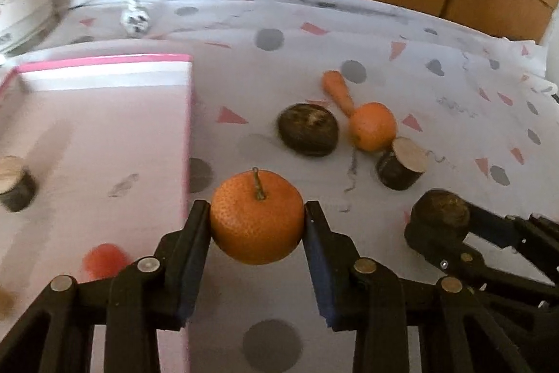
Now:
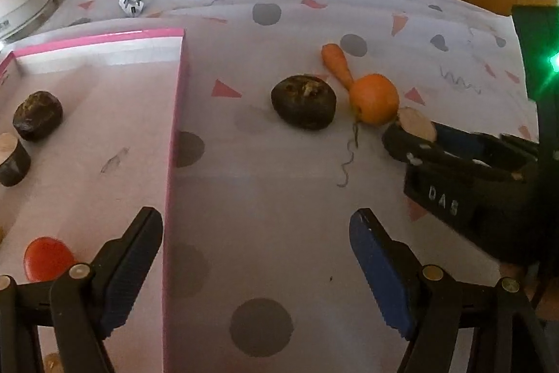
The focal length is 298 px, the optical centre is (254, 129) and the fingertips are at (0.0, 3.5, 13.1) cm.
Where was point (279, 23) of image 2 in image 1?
[281, 49]
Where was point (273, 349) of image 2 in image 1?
[285, 366]
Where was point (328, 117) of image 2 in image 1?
[331, 145]
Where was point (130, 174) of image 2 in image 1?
[141, 199]
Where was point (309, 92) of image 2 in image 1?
[314, 121]
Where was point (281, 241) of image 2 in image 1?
[290, 265]
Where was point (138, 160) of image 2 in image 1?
[149, 186]
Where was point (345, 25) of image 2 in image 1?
[345, 51]
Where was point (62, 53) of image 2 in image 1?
[67, 72]
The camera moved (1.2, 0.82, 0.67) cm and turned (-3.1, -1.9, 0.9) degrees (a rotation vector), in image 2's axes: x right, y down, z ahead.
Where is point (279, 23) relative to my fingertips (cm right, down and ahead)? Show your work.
Match in image 1: (281, 49)
Lens distortion: small
Corrected for the turn = (281, 49) rotated by (3.1, 1.9, -0.9) degrees = (290, 31)
Disparity in x = 290 − 279 = 11 px
Pixels from centre = 290 − 254 = 36 px
Depth = (focal length × move right − pixels from centre × move ahead) ÷ disparity = (298 × 1.2 − 36 × 0.67) ÷ 11 = (357.6 − 24.12) ÷ 11 = 333.48 ÷ 11 = 30.3 cm
Right of the camera ≈ 2.6 cm
Down from the camera ≈ -11.3 cm
From the fingertips = (right, down, depth) − fingertips = (2.6, -11.3, 30.3) − (0.0, 3.5, 13.1) = (2.6, -14.8, 17.2) cm
Is that point where the fingertips would close? no
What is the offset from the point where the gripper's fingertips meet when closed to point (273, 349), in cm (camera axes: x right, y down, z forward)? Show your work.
Match in image 1: (285, 366)
Lens distortion: too large to triangulate
Depth ≈ 11.6 cm
Right of the camera ≈ 0.9 cm
Down from the camera ≈ 10.7 cm
From the fingertips = (right, down, depth) − fingertips = (0.9, 10.7, 11.6) − (0.0, 3.5, 13.1) = (0.9, 7.2, -1.5) cm
Is that point where the fingertips would close? no
